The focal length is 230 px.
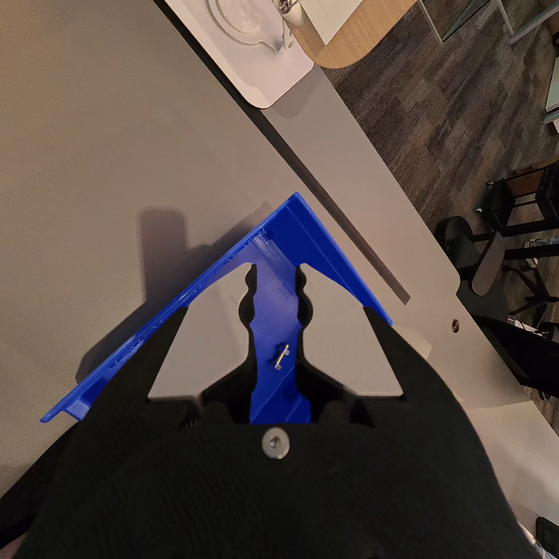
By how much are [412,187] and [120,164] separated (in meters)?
1.792

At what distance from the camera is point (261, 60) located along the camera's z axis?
348 mm

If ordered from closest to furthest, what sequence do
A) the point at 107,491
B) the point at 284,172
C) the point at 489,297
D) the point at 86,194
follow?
the point at 107,491 < the point at 86,194 < the point at 284,172 < the point at 489,297

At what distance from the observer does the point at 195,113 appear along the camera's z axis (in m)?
0.307

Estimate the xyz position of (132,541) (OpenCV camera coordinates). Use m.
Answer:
(-0.024, 0.043, 0.038)

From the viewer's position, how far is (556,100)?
2.628m

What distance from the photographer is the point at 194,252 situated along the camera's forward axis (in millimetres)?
302

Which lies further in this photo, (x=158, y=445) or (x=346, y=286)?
(x=346, y=286)

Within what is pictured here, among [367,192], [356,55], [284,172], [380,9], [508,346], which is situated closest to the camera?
[380,9]

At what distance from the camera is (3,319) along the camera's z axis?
22.4cm

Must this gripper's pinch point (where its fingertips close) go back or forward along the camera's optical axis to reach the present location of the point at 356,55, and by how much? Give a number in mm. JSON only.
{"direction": "forward", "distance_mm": 81}

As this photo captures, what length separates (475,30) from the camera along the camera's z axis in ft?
6.807

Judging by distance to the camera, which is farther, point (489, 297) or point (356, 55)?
point (489, 297)

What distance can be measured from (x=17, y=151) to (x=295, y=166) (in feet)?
1.060

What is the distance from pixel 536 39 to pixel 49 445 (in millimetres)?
4900

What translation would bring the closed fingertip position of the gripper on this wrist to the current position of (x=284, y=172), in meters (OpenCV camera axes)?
(0.010, -0.160, 0.218)

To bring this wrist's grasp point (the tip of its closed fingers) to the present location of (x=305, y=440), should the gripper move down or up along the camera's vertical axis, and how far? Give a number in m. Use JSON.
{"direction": "down", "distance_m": 0.041}

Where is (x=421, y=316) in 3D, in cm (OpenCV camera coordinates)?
(30.2, 7.8, 49.8)

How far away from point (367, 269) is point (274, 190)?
0.222m

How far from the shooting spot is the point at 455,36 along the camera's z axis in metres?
1.929

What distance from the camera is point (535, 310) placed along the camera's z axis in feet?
7.094

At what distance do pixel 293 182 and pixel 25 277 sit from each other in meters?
0.342

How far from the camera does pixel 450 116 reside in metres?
1.844

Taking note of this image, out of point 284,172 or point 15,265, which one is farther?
point 284,172

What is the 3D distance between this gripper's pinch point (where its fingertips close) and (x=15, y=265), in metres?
0.270

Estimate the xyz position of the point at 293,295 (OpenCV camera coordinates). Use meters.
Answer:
(0.021, 0.024, 0.361)

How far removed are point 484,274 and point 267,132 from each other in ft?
2.773
